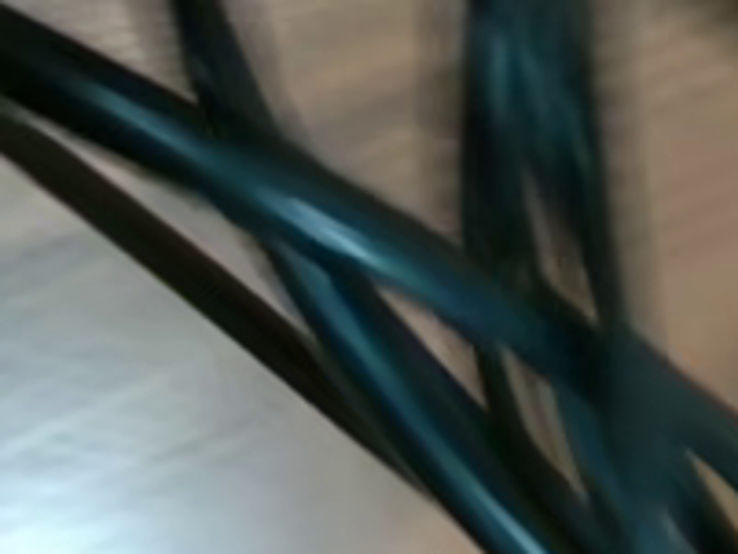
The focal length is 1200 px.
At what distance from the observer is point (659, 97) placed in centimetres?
28.7

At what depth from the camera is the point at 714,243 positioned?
0.309 m

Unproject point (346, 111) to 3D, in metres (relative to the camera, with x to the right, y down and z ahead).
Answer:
(-0.004, -0.034, 0.249)

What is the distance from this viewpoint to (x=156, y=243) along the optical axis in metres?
0.238

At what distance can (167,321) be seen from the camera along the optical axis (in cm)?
24.3

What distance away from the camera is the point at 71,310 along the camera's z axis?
23.4cm

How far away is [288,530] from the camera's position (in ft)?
0.892

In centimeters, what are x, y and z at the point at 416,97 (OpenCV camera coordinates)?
(1.1, -3.8, 25.6)

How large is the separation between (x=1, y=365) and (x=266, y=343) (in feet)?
0.178

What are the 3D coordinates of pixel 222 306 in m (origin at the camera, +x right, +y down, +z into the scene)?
(-0.030, 0.006, 0.248)

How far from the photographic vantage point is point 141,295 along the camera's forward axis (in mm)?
239

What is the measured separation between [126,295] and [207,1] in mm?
59

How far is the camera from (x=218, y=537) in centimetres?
26.4

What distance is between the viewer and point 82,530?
24.8 centimetres
